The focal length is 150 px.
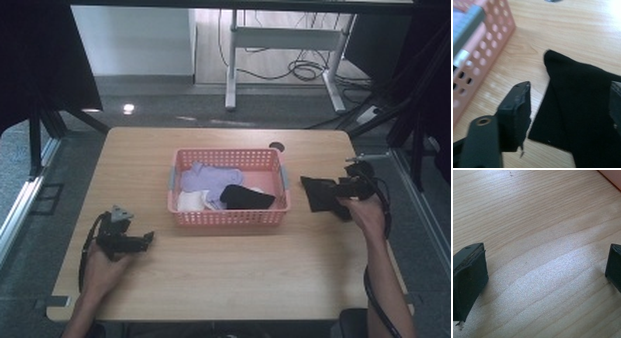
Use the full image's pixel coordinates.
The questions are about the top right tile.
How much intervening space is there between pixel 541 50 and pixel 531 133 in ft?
0.39

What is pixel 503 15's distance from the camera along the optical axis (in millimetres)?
214

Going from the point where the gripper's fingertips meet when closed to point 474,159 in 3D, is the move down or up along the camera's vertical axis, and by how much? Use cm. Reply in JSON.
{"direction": "down", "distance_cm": 1.7}

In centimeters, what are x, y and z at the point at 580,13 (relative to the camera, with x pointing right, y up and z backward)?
(7.2, 11.6, -24.2)

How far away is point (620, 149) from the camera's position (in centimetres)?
14.8

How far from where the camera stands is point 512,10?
277 millimetres

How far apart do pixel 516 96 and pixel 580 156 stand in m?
0.12

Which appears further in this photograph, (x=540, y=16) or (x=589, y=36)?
(x=540, y=16)

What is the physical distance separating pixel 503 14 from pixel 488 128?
188 millimetres

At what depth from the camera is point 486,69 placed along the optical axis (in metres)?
0.22

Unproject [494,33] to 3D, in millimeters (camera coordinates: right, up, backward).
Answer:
(-55, 67, -209)

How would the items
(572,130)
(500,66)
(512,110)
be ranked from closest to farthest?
(512,110) → (572,130) → (500,66)

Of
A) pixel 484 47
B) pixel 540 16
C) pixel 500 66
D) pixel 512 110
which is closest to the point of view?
pixel 512 110

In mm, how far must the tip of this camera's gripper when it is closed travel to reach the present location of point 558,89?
81

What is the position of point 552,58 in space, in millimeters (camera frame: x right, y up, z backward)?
(22, 36, -211)

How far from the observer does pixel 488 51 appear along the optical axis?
0.21 m

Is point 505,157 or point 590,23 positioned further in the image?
point 590,23

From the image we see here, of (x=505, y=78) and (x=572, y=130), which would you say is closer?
(x=572, y=130)

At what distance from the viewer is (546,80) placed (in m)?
0.20

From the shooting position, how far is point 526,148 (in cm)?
17.2

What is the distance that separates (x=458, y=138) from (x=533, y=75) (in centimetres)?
11.8

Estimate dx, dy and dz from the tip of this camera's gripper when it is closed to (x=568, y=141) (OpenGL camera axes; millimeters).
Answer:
(11, -57, -55)

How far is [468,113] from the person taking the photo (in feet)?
0.68

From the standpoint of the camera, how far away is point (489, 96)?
21.0 cm

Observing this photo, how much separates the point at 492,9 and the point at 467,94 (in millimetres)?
108

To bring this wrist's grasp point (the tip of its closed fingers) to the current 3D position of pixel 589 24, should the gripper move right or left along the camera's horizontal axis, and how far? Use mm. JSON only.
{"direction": "right", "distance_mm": 58}

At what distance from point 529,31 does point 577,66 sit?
0.10 meters
